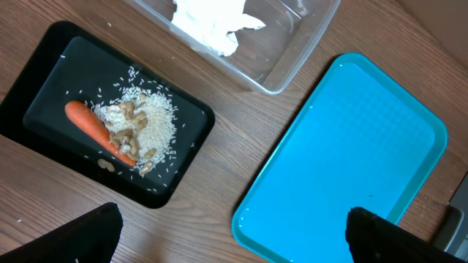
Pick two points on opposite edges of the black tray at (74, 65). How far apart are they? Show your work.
Actual size ≈ 20.0 cm
Edge pixels: (74, 170), (138, 63)
Size in pixels = sqrt((138 - 74)^2 + (170 - 63)^2) = 125 px
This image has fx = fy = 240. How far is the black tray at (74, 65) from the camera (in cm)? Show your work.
Distance from the camera = focal length * actual size / size in pixels = 240 * 20.0 / 125 = 38.4 cm
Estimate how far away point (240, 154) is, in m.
0.428
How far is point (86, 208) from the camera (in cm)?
39.3
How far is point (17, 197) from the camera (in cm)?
37.5
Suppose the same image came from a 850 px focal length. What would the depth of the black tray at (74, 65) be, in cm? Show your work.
Distance from the camera = focal length * actual size / size in pixels = 850 * 20.0 / 125 = 136.0 cm
